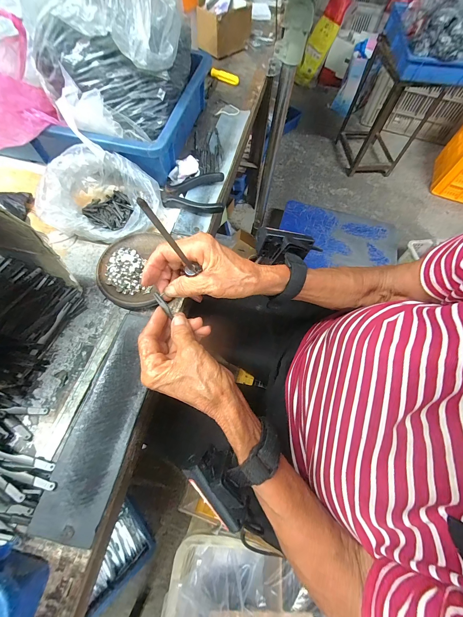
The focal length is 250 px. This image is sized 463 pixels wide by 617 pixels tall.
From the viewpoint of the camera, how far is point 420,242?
984mm

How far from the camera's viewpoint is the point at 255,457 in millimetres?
212

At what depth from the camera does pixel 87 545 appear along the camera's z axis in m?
0.214

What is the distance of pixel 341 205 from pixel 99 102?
1.244 meters

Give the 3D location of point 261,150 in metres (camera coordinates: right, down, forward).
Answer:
(0.123, -0.649, 1.020)

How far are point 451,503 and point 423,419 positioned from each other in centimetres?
5.1

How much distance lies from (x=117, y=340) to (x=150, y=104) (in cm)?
35.8

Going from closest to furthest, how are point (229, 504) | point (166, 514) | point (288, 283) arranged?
point (229, 504), point (288, 283), point (166, 514)

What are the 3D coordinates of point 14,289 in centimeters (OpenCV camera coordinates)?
(-24.9, -2.1, 28.6)

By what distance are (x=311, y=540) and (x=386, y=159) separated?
5.853 ft

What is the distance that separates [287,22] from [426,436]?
0.768 m

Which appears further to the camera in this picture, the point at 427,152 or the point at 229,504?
the point at 427,152

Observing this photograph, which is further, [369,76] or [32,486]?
[369,76]

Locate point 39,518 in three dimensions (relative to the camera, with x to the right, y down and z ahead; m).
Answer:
(-0.170, 0.186, 0.219)

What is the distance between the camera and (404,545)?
0.593ft

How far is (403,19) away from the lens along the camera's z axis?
983mm

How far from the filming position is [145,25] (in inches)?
12.02

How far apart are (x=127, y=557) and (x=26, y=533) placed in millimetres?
633

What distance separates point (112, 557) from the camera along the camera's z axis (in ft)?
2.131

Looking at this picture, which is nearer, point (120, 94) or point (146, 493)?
point (120, 94)

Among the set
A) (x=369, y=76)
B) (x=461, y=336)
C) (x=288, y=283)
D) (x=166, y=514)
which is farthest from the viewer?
(x=369, y=76)

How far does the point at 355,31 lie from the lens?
163.1 centimetres

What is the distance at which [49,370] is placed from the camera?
0.284m
